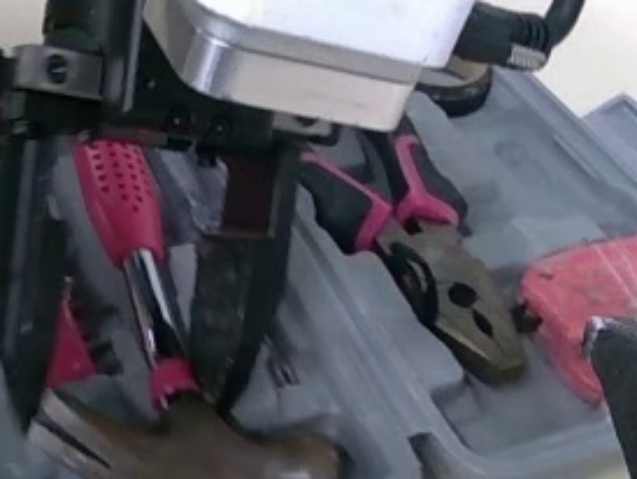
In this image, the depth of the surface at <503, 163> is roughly 0.330 m.
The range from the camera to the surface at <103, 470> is 0.200 m.
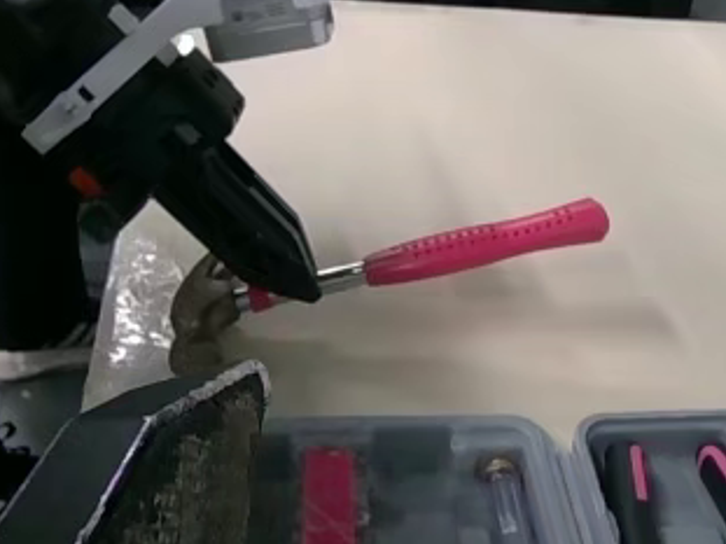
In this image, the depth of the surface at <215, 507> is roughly 0.085 m.
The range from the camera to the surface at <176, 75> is 0.334 m.
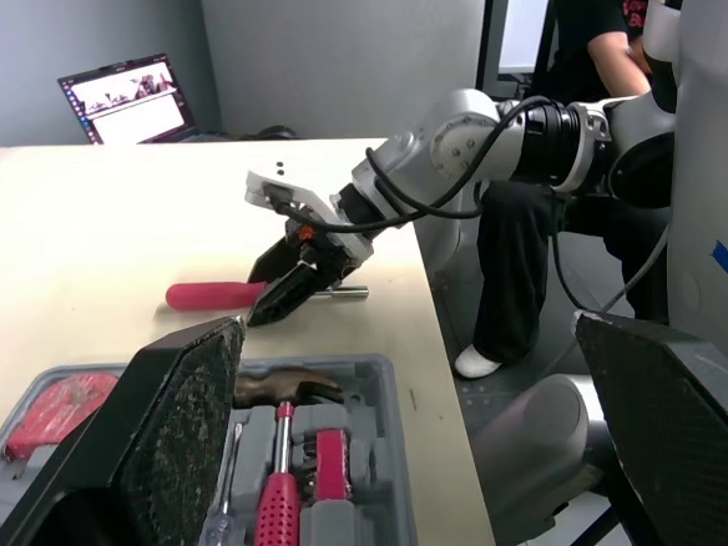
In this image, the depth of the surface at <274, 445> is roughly 0.288 m.
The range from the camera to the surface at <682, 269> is 0.249 m.
